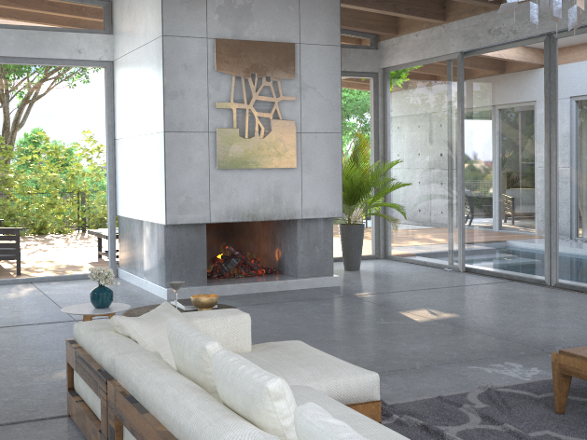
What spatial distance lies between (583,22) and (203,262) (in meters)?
4.58

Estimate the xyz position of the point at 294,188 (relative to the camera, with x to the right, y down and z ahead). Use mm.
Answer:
(10, -341, 8994)

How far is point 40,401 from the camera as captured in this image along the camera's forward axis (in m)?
4.82

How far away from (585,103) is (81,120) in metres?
5.82

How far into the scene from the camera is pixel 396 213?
11.7 meters

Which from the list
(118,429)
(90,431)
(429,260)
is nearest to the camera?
(118,429)

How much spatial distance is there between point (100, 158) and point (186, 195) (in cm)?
222

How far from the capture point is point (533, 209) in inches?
365

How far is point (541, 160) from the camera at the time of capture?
9107 mm

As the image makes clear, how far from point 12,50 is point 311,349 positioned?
657 cm

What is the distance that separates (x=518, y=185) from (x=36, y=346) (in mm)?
5679

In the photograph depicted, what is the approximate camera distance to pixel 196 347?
3211 mm

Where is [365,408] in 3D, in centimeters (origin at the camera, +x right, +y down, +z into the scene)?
(36, 96, 422)

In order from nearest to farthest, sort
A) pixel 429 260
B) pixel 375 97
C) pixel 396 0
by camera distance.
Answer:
pixel 396 0 → pixel 429 260 → pixel 375 97

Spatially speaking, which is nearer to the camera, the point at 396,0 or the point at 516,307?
the point at 516,307

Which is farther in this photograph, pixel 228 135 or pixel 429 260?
pixel 429 260

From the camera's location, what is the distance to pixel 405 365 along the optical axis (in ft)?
18.2

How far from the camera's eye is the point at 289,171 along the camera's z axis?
353 inches

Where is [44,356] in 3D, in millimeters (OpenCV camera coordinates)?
(-1788, 980, 5966)

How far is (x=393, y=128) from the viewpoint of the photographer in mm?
11641

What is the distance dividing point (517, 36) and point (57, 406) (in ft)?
21.8

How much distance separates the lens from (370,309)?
7719 millimetres

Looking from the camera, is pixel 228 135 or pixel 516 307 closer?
pixel 516 307
